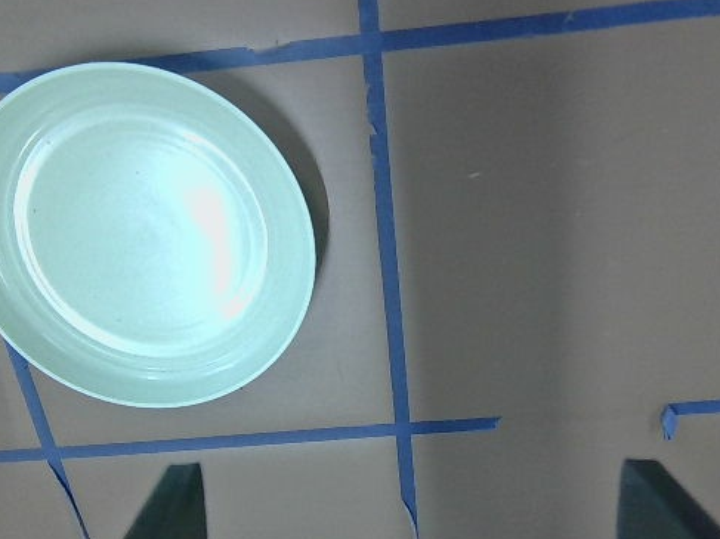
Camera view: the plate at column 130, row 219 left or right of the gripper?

Left

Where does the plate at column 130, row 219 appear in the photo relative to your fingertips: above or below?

Above

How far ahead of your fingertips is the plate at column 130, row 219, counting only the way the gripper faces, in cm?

Approximately 24 cm

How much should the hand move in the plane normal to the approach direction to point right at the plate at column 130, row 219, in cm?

15 cm to the left / 4 cm up

